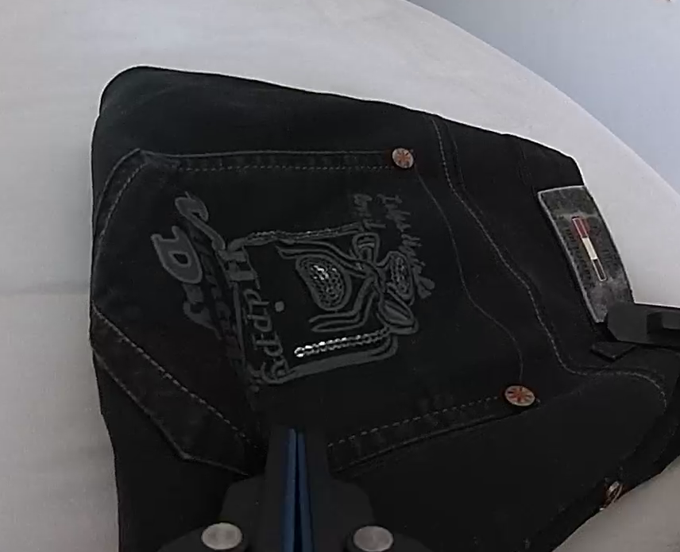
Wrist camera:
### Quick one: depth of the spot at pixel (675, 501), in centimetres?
15.2 centimetres

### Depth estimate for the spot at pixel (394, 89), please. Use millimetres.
436 millimetres

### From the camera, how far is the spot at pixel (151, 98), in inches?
8.2 inches

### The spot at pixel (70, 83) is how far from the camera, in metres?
0.311 metres

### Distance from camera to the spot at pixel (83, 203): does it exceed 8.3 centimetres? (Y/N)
Y

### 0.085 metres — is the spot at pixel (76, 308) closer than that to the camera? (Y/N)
N

